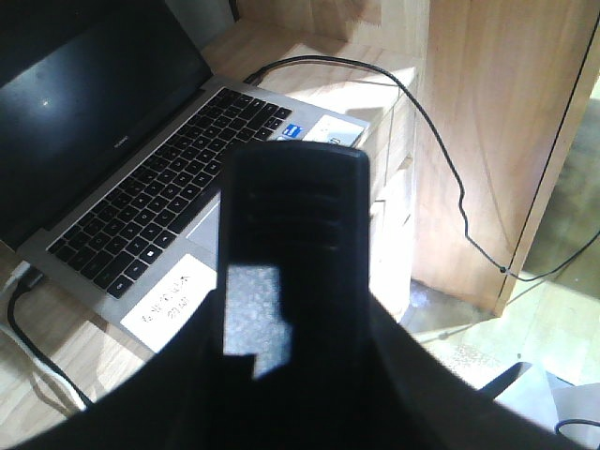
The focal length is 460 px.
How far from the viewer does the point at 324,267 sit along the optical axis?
9.7 cm

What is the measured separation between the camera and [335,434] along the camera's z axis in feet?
0.306

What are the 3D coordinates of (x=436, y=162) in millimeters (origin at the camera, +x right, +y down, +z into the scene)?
(282, -76, 859)

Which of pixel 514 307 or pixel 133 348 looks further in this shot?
pixel 514 307

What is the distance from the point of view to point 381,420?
0.093 metres

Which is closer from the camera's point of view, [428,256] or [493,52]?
[493,52]

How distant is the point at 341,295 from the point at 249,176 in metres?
0.032

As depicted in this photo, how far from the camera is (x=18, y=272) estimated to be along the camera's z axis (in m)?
0.444

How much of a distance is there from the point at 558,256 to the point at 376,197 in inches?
34.76

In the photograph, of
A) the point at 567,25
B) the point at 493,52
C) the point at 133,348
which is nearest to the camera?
the point at 133,348

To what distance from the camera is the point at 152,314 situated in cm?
38.8

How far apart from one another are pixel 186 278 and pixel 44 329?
13.3cm

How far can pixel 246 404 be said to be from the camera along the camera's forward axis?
93 mm

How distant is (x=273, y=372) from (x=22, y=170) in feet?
1.475

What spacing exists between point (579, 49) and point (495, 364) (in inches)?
30.95

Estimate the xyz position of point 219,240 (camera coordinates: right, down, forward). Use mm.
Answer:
(-14, 8, 98)

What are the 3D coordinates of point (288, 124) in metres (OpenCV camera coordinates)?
(0.003, -0.089, 0.513)

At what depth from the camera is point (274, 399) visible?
0.093 m

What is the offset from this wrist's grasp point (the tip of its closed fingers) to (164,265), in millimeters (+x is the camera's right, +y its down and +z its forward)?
(-110, 27, 299)

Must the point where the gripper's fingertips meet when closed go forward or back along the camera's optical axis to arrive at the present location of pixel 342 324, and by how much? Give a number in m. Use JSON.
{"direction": "back", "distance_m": 0.024}

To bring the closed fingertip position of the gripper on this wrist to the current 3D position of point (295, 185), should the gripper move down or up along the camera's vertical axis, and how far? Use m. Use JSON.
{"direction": "up", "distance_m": 0.034}

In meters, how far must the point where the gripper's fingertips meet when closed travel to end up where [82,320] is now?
0.347

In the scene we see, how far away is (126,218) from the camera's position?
46.3 cm

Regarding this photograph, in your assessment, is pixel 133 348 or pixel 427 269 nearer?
pixel 133 348

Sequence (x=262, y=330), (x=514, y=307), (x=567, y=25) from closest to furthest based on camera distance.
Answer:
(x=262, y=330) → (x=567, y=25) → (x=514, y=307)

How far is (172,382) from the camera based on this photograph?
7.9cm

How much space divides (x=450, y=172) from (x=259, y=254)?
2.723ft
